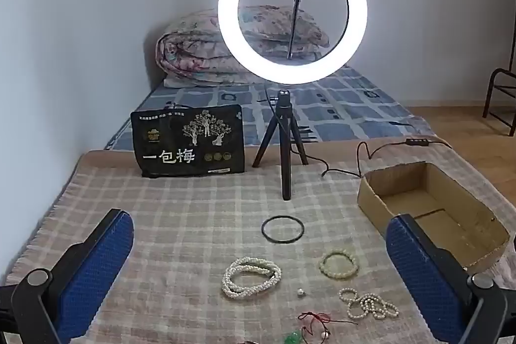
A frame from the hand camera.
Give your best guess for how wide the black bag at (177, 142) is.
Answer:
0.142 m
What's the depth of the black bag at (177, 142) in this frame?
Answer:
0.620 m
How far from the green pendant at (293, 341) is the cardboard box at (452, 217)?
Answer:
0.373 m
